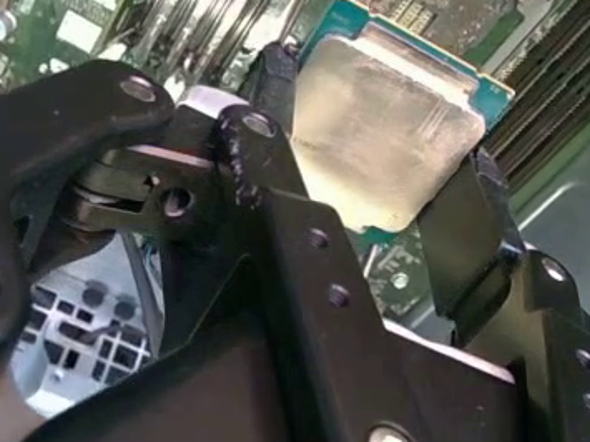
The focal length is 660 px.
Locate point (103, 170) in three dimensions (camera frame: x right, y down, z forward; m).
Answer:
(-0.028, -0.008, 0.099)

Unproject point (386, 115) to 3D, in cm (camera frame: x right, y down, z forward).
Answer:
(2.0, -2.3, 14.0)

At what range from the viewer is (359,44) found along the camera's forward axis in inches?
5.16

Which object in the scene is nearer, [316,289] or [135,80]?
[316,289]

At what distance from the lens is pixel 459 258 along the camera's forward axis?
135 mm

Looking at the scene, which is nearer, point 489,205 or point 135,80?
point 135,80

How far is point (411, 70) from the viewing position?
13.4cm

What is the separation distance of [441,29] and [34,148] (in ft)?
0.572

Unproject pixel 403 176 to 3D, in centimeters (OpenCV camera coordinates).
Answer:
(2.5, -1.0, 14.9)

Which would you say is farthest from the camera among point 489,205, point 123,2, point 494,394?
point 123,2

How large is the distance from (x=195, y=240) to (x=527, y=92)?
0.569 ft

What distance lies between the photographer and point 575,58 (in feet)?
0.747

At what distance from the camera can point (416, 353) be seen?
8.7cm

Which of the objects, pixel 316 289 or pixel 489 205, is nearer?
pixel 316 289

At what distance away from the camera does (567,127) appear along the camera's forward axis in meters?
0.245

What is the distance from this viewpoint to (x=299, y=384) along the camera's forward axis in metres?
0.068

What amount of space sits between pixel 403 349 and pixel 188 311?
3.4cm

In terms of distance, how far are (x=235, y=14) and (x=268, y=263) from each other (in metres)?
0.164

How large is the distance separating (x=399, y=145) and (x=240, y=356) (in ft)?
0.271

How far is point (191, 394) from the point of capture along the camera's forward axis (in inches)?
2.63

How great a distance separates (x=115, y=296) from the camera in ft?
1.113

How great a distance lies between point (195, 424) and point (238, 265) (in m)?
0.030

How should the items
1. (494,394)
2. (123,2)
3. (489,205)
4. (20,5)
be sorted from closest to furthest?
1. (494,394)
2. (489,205)
3. (123,2)
4. (20,5)
